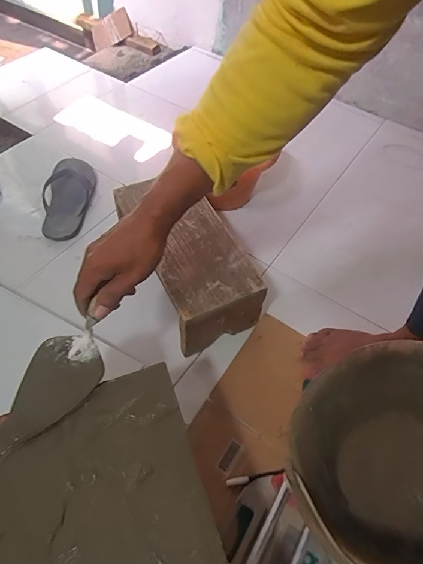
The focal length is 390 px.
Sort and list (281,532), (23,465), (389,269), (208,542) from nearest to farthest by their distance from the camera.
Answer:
1. (208,542)
2. (23,465)
3. (281,532)
4. (389,269)

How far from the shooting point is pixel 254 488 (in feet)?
2.009

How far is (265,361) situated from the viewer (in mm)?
755

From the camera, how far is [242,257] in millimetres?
728

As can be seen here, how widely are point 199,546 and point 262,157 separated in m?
0.398

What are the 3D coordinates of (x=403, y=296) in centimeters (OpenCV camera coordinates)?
(47.9, 3.7, 96.5)

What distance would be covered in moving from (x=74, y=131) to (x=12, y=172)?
0.241 meters

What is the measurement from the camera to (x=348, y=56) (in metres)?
0.313

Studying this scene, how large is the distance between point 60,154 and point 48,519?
979 mm

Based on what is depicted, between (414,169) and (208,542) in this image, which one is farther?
(414,169)

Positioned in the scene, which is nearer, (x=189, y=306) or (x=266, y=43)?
(x=266, y=43)

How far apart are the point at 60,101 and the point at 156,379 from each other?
46.14 inches

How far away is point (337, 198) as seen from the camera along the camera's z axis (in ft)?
3.528

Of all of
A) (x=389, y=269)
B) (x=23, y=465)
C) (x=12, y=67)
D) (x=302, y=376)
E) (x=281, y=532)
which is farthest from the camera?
(x=12, y=67)

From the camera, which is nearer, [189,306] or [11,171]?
[189,306]

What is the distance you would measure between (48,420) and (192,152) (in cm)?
34.2

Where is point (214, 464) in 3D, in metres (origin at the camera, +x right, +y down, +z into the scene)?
(0.004, 0.302, 0.637)

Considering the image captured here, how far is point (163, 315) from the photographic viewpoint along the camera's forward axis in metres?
0.791

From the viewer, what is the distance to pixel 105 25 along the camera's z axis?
166.4 cm

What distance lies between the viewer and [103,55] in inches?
64.27

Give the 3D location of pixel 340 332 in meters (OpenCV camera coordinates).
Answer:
(0.262, 0.103, 0.788)

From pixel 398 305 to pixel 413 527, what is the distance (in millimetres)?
587

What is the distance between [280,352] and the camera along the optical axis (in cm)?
77.4
